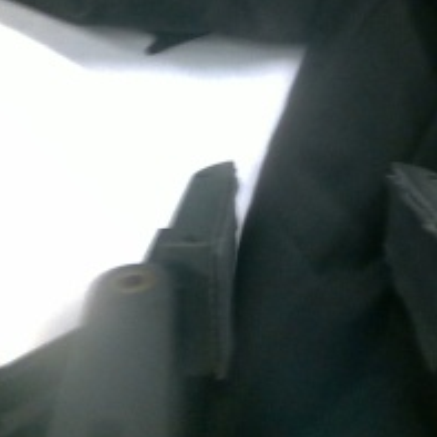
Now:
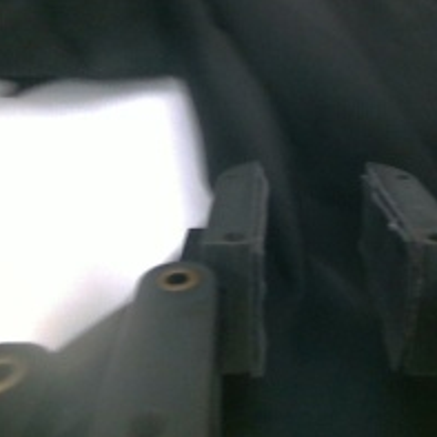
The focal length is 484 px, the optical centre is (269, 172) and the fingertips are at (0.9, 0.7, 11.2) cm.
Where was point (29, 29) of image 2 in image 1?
out of view
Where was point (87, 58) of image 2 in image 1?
[248, 14]
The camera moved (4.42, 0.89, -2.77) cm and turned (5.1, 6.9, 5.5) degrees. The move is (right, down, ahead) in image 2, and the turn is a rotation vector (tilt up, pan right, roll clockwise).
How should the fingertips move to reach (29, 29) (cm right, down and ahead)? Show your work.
In image 1: out of view, so can't triangulate
Depth by eye ~ 16.2 cm
Right of the camera = (x - centre x) * depth / focal length = (29 - 269) * 16.2 / 484 = -8.0 cm
Down from the camera = (y - centre y) * depth / focal length = (29 - 172) * 16.2 / 484 = -4.8 cm
Offset = (right, down, depth) - fingertips = (-8.0, -4.8, 16.2) - (0.9, 0.7, 11.2) = (-8.9, -5.5, 5.0) cm
Would closing now pinch that exact spot? no
